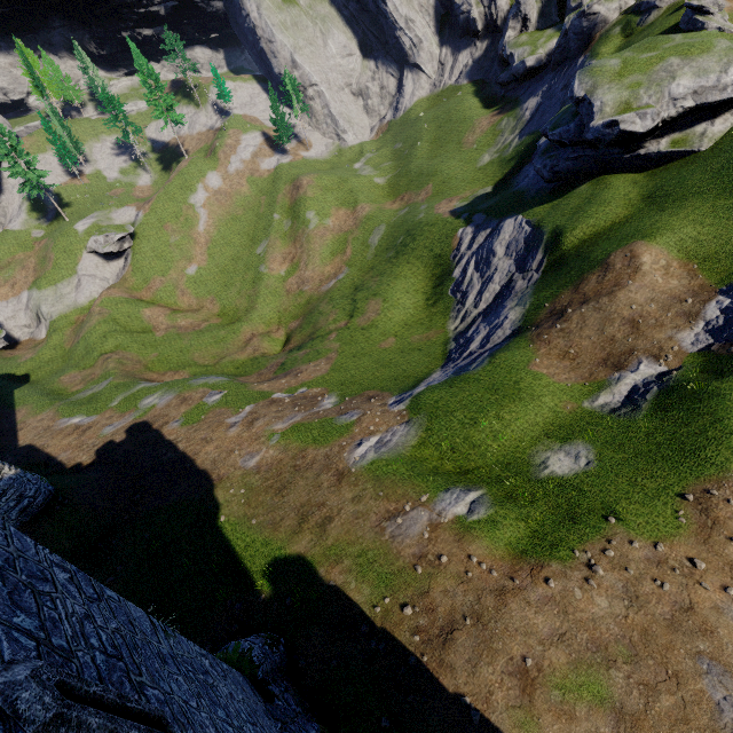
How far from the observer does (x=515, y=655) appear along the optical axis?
11656mm

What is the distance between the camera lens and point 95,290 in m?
55.6

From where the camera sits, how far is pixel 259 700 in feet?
34.5

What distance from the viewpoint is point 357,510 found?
1833 cm

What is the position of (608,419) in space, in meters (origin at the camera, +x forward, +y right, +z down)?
(17.17, 11.35, 2.50)

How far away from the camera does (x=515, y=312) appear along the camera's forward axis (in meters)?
28.2

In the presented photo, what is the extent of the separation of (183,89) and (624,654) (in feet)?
322

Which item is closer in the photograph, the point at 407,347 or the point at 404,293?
the point at 407,347

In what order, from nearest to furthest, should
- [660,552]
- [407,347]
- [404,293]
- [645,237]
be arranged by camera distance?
[660,552] → [645,237] → [407,347] → [404,293]

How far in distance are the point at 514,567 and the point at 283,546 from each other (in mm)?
10550

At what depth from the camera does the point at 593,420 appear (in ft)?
59.2

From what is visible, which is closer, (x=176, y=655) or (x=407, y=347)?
(x=176, y=655)

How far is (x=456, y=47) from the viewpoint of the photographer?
6234cm

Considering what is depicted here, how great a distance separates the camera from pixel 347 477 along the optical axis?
20422 millimetres

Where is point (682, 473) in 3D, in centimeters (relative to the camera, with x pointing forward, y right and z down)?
(1427, 1229, 417)

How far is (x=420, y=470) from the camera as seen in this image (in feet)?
63.9

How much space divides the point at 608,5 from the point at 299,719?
208 feet

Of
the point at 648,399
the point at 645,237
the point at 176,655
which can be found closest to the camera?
the point at 176,655

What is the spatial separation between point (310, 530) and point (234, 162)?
67.7m

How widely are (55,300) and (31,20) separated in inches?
2152

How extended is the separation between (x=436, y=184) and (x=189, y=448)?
151 feet

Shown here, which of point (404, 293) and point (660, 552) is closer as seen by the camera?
point (660, 552)

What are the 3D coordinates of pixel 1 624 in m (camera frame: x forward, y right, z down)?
(4.02, -4.00, 2.83)
